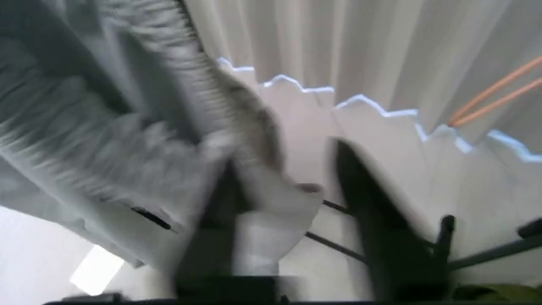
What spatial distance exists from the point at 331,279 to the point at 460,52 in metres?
0.870

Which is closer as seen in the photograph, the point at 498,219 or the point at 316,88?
the point at 498,219

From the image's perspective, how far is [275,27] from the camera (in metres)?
1.190

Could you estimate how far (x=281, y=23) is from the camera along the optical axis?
3.803ft

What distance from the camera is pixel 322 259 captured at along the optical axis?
0.980 m

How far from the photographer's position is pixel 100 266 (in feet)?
3.496

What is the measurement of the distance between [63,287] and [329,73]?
4.639 ft

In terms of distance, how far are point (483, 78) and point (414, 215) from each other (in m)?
0.529

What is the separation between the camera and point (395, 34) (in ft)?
3.129

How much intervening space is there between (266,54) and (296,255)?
35.84 inches

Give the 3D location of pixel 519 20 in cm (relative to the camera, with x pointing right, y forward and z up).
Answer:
(69.1, 74.2, 36.2)

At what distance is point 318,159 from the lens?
1181 millimetres

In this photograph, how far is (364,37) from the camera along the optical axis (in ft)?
3.336

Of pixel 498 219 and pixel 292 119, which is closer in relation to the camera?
pixel 498 219

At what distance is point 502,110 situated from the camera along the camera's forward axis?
0.943 metres

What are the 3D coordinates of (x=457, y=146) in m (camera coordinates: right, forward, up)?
(0.783, 1.122, 0.024)

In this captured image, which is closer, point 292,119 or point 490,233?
point 490,233

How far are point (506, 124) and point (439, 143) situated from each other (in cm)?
23.7

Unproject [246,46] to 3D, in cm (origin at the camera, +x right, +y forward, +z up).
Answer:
(-11.5, 137.8, 53.5)

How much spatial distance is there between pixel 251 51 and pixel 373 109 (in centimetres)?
63.8

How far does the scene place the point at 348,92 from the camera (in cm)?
124.9
